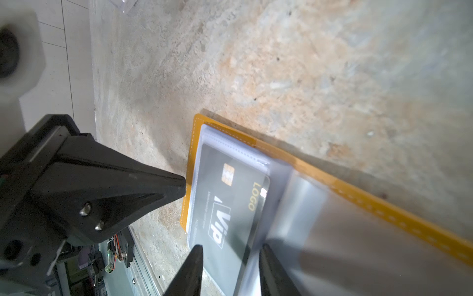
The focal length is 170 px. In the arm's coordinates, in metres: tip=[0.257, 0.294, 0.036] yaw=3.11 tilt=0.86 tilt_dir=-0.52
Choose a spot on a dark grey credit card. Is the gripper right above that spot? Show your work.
Dark grey credit card: pixel (230, 205)
Spot straight below the gripper: (234, 249)
Gap right in the picture ≈ -0.004 m
Gap up in the picture ≈ 0.025 m
Picture right, in the arm's axes = (cos(yaw), sin(yaw)) = (cos(3.11), sin(3.11)) = (-1.000, 0.032)
Picture up, in the arm's axes = (-sin(yaw), cos(yaw)) = (-0.032, -1.000)
Move = gap right * picture right + gap up * picture up = -0.004 * (-1.000, 0.032) + 0.025 * (-0.032, -1.000) = (0.003, -0.025) m
Target = tip + move = (0.257, 0.294) + (0.003, -0.025) = (0.260, 0.269) m
Length of the move = sqrt(0.003^2 + (-0.025)^2) = 0.025 m
Lined up (within 0.02 m)? 0.025 >= 0.02, so no
